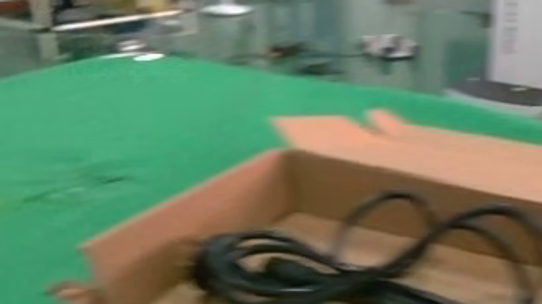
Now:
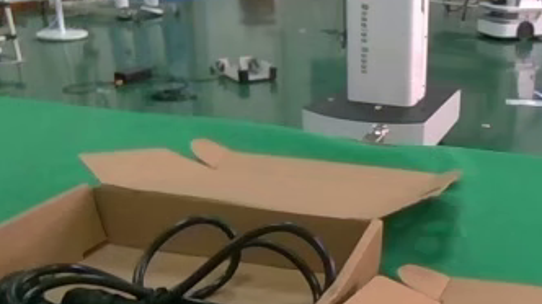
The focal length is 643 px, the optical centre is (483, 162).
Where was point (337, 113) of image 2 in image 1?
[480, 93]
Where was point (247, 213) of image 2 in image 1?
[441, 190]
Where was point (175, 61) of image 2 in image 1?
[323, 37]
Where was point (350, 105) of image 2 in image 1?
[491, 85]
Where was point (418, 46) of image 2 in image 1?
out of view
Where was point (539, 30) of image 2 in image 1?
out of view
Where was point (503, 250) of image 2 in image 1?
out of view
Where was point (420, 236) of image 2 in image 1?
out of view
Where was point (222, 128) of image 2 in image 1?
[395, 99]
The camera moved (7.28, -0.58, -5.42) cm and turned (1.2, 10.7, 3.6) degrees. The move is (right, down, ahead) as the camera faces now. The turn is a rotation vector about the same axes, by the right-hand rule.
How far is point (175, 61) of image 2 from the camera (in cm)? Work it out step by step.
Match in image 1: (323, 37)
Lens distortion: small
With the camera's turn undone = (323, 37) rotated by (-1.2, -10.7, -3.6) degrees = (181, 58)
Parallax in x = 181 - 175 = 6 px, too small to triangulate
Depth by eye: about 431.5 cm
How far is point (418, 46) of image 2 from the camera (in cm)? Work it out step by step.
Match in image 1: out of view, so can't triangulate
Depth by eye: about 259.3 cm
